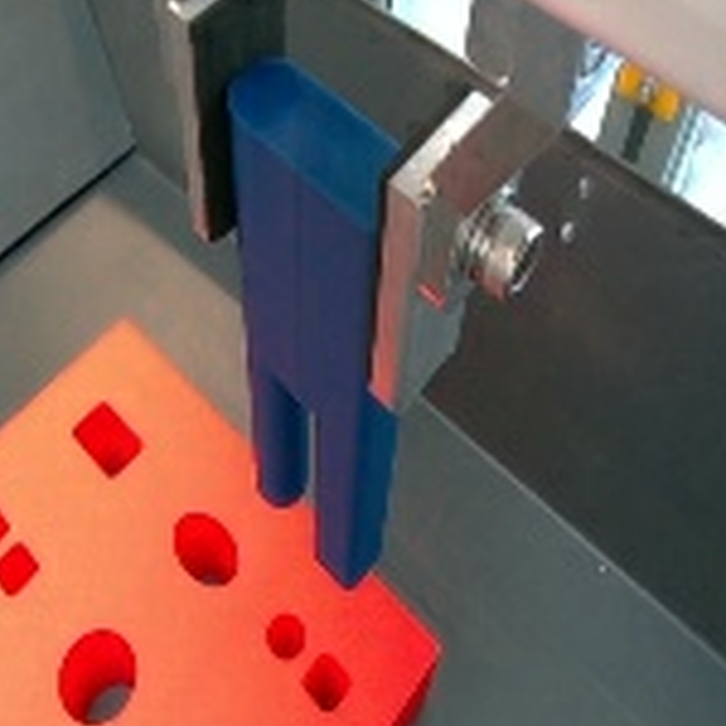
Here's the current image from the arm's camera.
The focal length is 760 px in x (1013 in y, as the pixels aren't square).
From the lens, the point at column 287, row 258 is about 0.141 meters away.
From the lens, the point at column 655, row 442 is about 0.389 meters away.
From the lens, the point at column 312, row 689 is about 0.350 meters away.
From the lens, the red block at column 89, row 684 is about 0.350 meters away.
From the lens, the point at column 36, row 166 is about 0.528 meters away.
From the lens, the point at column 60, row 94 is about 0.542 meters away.
